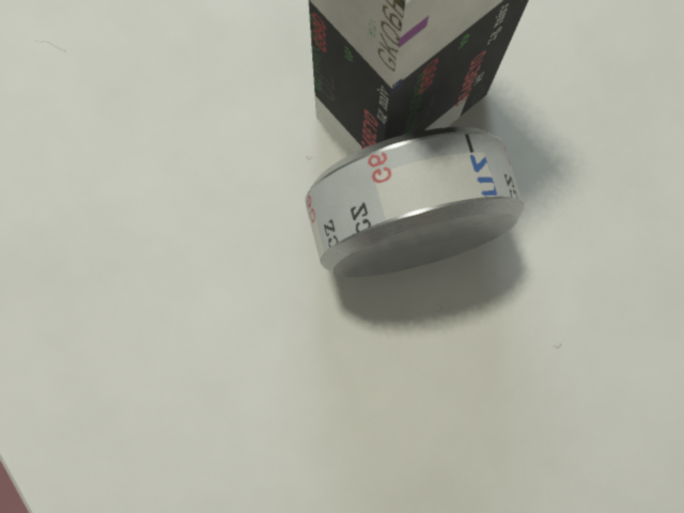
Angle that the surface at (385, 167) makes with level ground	18°
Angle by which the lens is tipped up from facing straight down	13°
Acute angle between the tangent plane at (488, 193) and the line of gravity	58°
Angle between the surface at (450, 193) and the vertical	79°
